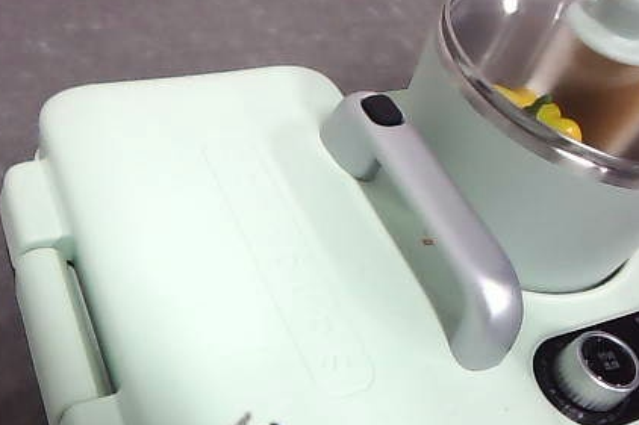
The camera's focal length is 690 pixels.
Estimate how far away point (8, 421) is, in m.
0.33
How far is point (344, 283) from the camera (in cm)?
29.8
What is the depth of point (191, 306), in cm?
27.9
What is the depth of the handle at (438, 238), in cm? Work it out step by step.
True span ≈ 13.6 cm
Opposite edges: (351, 95), (508, 351)
Apparent span = √((508 - 351)² + (351 - 95)²) = 300 px
Distance = focal length · true span / apparent span = 690 · 13.6 / 300 = 31.3 cm
